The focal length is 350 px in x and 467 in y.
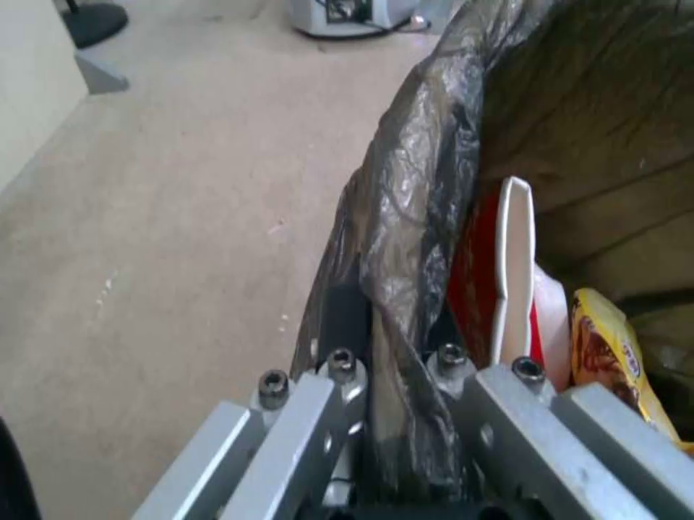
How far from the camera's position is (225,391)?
593 millimetres

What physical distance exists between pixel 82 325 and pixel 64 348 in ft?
0.135

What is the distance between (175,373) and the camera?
614mm

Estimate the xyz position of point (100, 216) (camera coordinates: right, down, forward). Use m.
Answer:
(-0.594, -0.084, 0.844)

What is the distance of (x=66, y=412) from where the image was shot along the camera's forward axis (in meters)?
0.578

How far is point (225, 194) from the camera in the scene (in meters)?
0.863

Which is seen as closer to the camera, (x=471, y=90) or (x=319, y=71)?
(x=471, y=90)

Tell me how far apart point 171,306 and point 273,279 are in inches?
7.92

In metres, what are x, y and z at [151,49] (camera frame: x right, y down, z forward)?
(-0.756, -0.621, 1.352)

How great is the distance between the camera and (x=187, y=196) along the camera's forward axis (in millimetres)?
866

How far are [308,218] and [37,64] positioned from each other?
79.0 centimetres

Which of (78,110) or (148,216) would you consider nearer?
(148,216)

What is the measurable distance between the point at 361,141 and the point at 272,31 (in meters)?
0.696

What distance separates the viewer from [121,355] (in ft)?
2.076

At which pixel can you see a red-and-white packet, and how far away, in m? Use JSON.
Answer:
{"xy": [507, 282], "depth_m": 0.130}

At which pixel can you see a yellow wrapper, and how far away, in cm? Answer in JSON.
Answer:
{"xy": [615, 354], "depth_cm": 14.0}

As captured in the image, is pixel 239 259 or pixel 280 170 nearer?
pixel 239 259

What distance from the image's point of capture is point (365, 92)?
110.0 centimetres

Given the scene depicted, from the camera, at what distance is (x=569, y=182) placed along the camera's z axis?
167 mm
